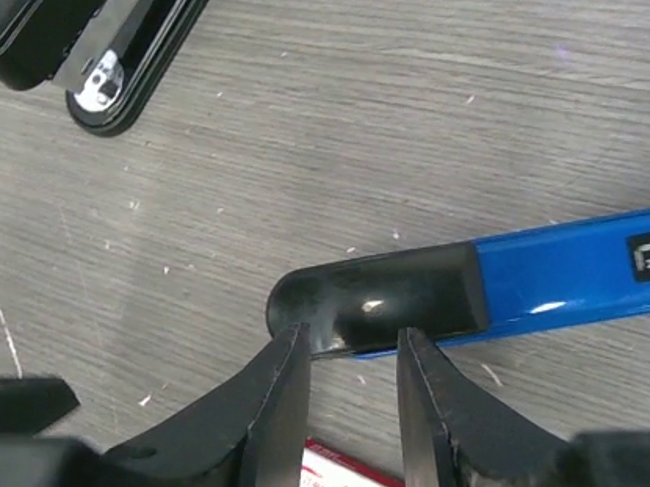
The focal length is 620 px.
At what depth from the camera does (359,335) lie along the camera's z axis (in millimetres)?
170

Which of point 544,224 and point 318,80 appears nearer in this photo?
point 544,224

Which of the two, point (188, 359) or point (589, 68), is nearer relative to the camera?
point (589, 68)

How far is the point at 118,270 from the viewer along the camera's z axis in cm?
28.1

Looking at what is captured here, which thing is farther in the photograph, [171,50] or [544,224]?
[171,50]

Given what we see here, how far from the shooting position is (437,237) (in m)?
0.223

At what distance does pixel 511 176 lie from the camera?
0.700 feet

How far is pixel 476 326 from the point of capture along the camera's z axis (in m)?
0.163

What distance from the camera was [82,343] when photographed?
11.27 inches

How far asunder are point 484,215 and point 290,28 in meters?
0.110

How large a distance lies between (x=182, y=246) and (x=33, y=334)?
94 millimetres

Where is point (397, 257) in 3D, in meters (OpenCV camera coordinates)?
(0.020, 0.004, 0.171)

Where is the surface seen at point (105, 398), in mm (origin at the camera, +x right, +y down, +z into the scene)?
(-98, 70, 279)

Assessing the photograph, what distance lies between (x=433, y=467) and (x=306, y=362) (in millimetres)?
66

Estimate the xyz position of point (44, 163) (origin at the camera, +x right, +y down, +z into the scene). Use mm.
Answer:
(-134, -38, 303)

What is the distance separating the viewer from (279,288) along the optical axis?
179 mm

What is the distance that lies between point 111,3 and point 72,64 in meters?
0.029

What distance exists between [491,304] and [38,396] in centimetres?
12.8

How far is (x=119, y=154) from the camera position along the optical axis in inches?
11.20

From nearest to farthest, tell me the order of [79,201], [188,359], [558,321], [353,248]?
1. [558,321]
2. [353,248]
3. [188,359]
4. [79,201]

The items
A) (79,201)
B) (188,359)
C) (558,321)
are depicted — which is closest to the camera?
(558,321)

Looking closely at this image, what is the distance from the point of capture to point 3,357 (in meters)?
0.306

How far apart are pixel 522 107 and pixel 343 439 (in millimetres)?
138
